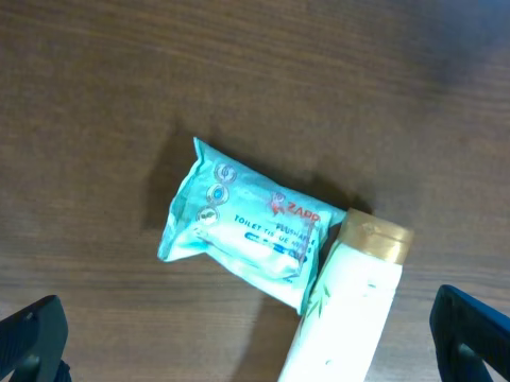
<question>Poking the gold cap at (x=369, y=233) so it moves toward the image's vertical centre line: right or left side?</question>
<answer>right</answer>
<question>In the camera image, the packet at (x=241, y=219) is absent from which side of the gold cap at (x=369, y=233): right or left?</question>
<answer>right</answer>
